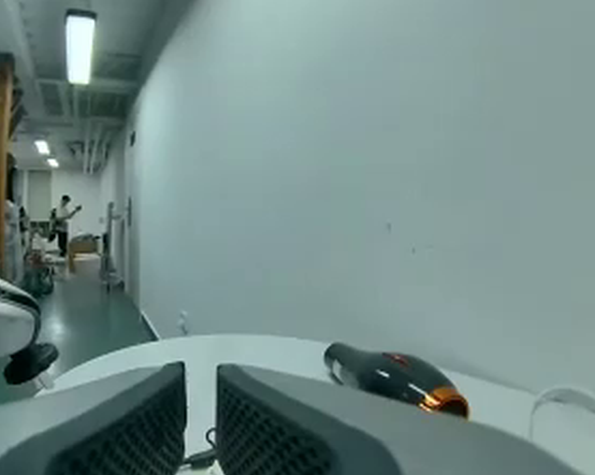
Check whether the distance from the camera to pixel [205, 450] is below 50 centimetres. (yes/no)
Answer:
yes
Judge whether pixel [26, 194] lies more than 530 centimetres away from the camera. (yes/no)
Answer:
no
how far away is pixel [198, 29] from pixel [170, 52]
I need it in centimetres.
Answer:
approx. 59.0 centimetres
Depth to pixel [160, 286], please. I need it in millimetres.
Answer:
approx. 2156 millimetres
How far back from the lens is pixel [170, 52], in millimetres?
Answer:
approx. 1901 millimetres
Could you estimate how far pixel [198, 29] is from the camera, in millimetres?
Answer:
approx. 1458 millimetres
